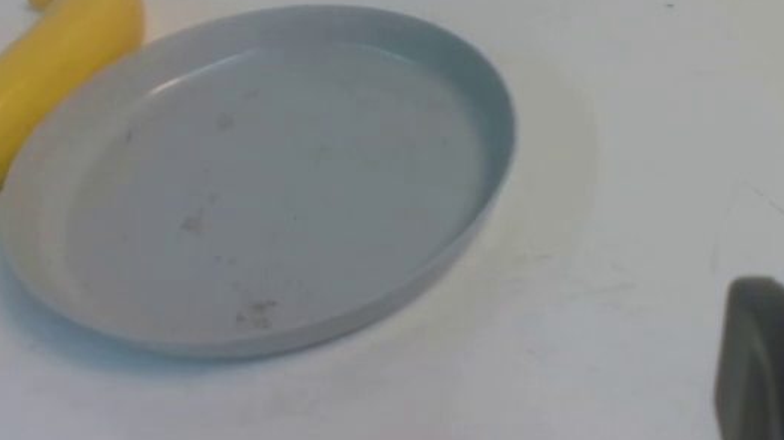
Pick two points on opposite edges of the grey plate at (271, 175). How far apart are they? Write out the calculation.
Physical span ≈ 18.6 cm
Edge pixels: (8, 260), (512, 107)
Span in the image = √((512 - 8)² + (260 - 107)²) = 527 px
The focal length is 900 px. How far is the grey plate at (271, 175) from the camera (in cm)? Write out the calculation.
Distance from the camera = focal length × physical span / span in the image = 900 × 18.6 / 527 = 31.8 cm
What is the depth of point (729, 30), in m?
0.39
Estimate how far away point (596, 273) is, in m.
0.30
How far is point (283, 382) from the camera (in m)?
0.27
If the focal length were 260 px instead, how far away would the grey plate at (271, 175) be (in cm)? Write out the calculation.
Distance from the camera = focal length × physical span / span in the image = 260 × 18.6 / 527 = 9.2 cm
